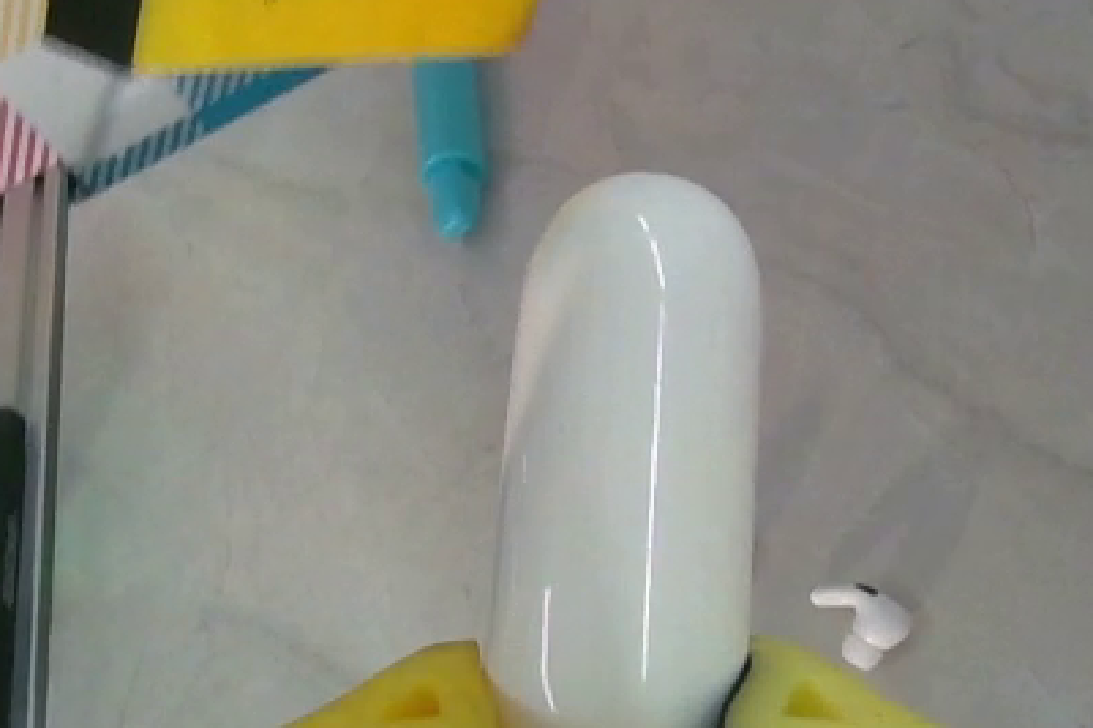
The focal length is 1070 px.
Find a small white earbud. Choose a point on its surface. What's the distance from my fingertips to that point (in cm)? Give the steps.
Where the fingertips would meet: pixel (606, 715), depth: about 9.3 cm
Small white earbud: pixel (884, 623), depth: about 31.5 cm
Forward = object depth - fingertip depth = 31.5 - 9.3 = 22.2 cm
Right of the fingertips: about 8.6 cm
Down from the fingertips: about 5.7 cm
Straight-line distance = sqrt(forward^2 + right^2 + down^2) = sqrt(22.2^2 + 8.6^2 + 5.7^2) = 24.5 cm
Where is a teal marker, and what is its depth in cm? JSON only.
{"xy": [448, 88], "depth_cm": 53.6}
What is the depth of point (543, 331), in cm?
8.9
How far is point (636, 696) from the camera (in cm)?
7.8
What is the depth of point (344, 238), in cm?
53.7
